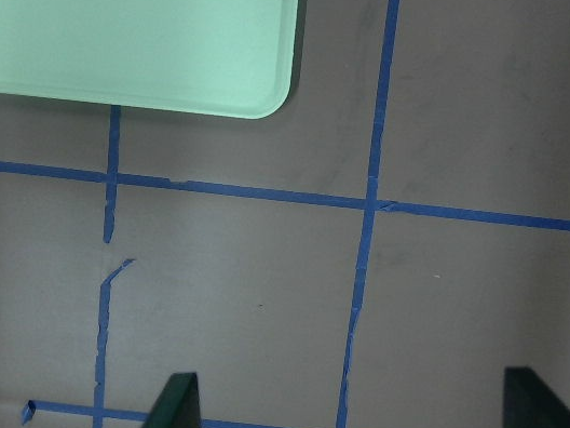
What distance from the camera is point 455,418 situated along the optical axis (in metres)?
0.498

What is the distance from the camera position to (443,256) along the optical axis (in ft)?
1.549

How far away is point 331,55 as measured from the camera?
0.448 metres

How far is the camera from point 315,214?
0.473 metres

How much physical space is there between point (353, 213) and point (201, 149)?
154 millimetres

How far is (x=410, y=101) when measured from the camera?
0.450 m

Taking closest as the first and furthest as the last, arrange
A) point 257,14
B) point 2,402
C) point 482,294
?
point 257,14 < point 482,294 < point 2,402

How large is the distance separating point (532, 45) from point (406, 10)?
0.388 feet

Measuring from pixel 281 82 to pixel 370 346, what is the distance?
0.266 metres

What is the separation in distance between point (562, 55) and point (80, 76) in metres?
0.437

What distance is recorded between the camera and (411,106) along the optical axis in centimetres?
45.1

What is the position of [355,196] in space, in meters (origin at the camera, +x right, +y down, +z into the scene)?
(0.066, -0.017, 0.468)

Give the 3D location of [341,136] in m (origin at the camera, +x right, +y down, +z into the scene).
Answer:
(0.052, -0.071, 0.459)

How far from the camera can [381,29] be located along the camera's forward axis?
44.2cm

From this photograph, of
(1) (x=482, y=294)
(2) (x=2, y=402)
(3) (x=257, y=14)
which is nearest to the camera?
(3) (x=257, y=14)

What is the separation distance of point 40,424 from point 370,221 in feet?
1.286

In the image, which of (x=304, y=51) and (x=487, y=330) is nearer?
(x=304, y=51)

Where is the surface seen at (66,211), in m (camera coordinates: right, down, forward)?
(-0.207, -0.003, 0.487)

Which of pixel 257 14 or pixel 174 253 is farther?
pixel 174 253

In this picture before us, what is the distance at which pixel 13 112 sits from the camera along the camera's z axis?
474 mm

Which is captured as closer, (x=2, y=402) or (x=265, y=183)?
(x=265, y=183)

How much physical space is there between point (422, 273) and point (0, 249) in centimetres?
40.7

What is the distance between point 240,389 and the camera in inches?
19.93
